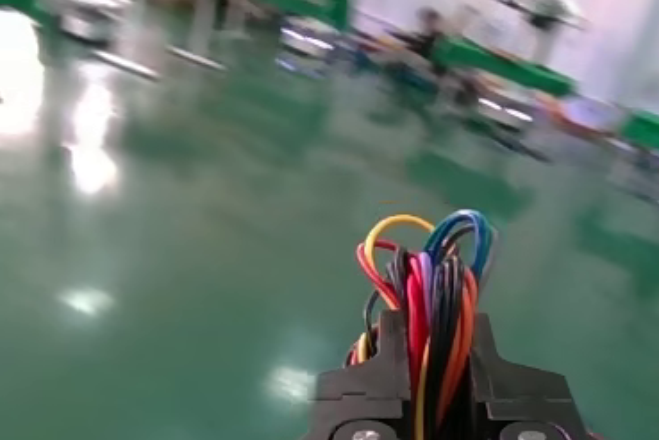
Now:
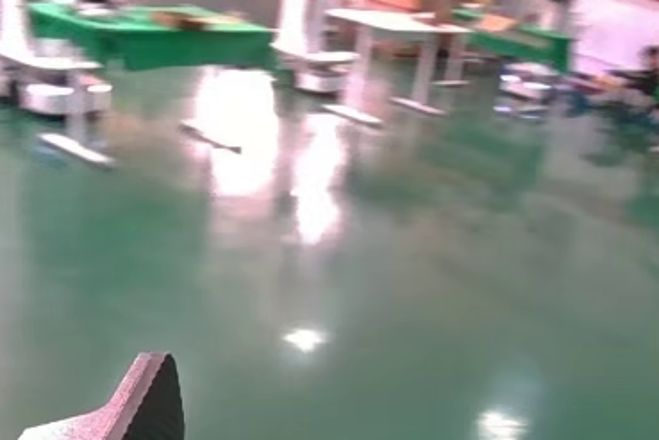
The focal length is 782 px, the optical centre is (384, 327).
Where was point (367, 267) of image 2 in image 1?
[144, 224]
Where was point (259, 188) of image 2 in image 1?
[24, 140]
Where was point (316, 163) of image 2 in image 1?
[88, 115]
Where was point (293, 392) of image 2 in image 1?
[70, 354]
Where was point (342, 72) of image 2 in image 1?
[113, 18]
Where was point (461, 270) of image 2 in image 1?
[243, 227]
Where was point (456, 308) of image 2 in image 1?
[237, 265]
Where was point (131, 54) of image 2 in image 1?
out of view
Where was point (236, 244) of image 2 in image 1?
out of view
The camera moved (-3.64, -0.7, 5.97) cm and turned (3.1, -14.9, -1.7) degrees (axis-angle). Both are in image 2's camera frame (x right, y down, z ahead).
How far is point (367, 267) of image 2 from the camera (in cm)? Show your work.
Match in image 1: (144, 224)
Lens distortion: small
Without the rotation = (144, 224) rotated by (-3.1, 14.9, 1.7) degrees = (358, 267)
Disparity in x = 358 - 367 = -9 px, too small to triangulate
Depth ≈ 282.3 cm
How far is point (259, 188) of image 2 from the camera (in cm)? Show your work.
Match in image 1: (24, 140)
Lens distortion: small
Without the rotation = (24, 140) rotated by (-3.1, 14.9, 1.7) degrees = (256, 190)
Disparity in x = 256 - 259 = -3 px, too small to triangulate
Depth ≈ 333.1 cm
